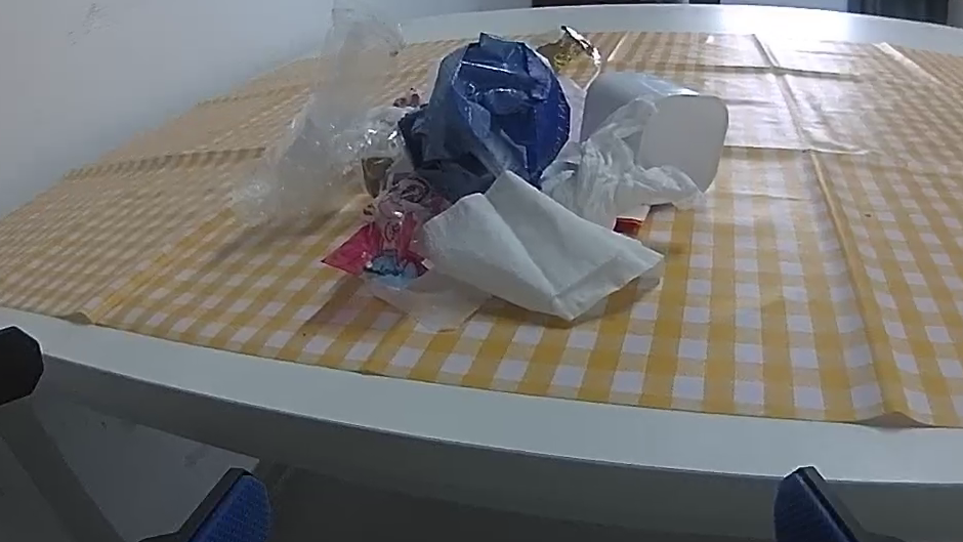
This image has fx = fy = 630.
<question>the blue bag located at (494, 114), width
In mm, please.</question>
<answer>Approx. 63 millimetres</answer>
